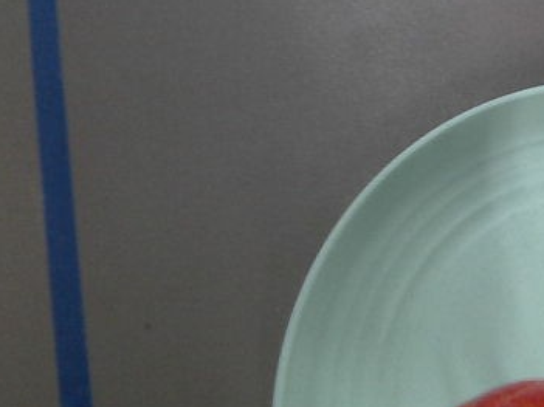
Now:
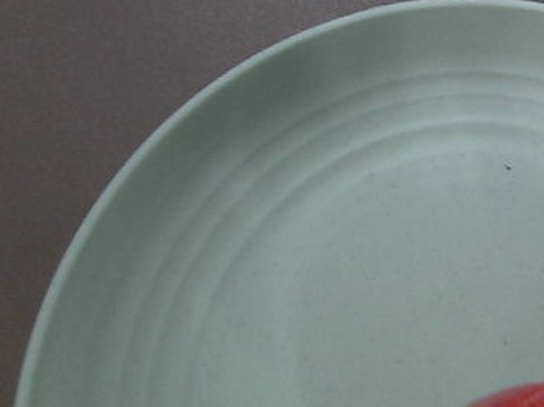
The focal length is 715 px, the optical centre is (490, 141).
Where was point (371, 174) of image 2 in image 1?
[513, 214]
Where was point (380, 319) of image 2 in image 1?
[522, 327]
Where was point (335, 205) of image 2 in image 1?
[487, 237]
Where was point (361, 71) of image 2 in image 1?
[509, 135]
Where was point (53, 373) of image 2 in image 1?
[297, 359]
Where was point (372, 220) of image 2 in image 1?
[515, 250]
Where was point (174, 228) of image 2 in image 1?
[375, 253]
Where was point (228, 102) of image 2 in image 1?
[416, 160]
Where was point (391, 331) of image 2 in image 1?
[530, 337]
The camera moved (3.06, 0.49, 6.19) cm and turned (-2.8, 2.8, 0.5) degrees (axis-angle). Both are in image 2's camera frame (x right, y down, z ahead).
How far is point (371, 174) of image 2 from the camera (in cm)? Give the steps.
In image 1: (513, 214)
Lens distortion: small
Without the rotation = (513, 214) rotated by (2.8, -2.8, -0.5) degrees = (479, 179)
Parallax in x = 479 - 371 = 108 px
Pixels from centre = 479 - 490 = -11 px
Depth = (focal length · move right - pixels from centre · move ahead) / parallax = (715 · 3.06 - (-11) · 6.19) / 108 = (2187.9 - (-68.09)) / 108 = 2255.99 / 108 = 20.9 cm
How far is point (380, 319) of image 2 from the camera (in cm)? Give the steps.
In image 1: (522, 327)
Lens distortion: small
Without the rotation = (522, 327) rotated by (2.8, -2.8, -0.5) degrees = (488, 290)
Parallax in x = 488 - 380 = 108 px
Pixels from centre = 488 - 490 = -2 px
Depth = (focal length · move right - pixels from centre · move ahead) / parallax = (715 · 3.06 - (-2) · 6.19) / 108 = (2187.9 - (-12.38)) / 108 = 2200.28 / 108 = 20.4 cm
